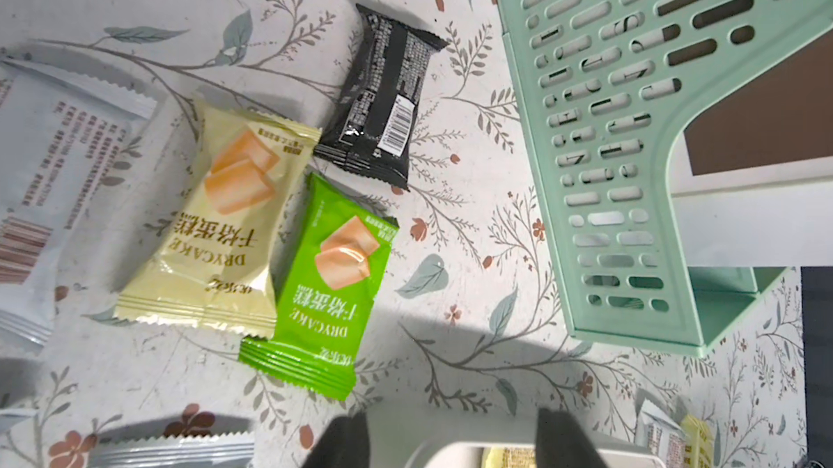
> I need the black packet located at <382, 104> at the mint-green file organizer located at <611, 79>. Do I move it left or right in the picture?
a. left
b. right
b.
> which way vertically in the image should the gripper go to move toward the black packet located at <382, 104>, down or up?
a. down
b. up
b.
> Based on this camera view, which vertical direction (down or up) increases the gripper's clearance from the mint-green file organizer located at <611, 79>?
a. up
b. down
b.
